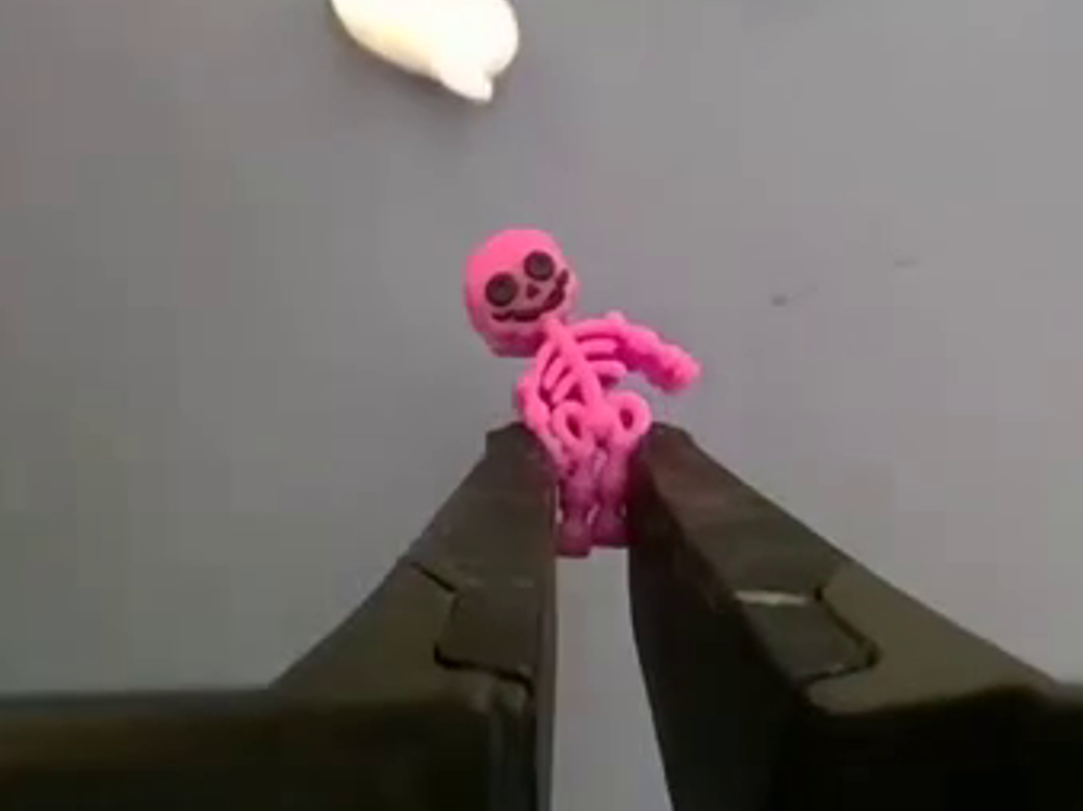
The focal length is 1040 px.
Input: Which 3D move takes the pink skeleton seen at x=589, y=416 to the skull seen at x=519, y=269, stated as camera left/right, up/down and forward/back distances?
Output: Left: 0.7cm, up: 1.5cm and forward: 0.7cm.
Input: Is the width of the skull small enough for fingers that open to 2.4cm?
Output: Yep.
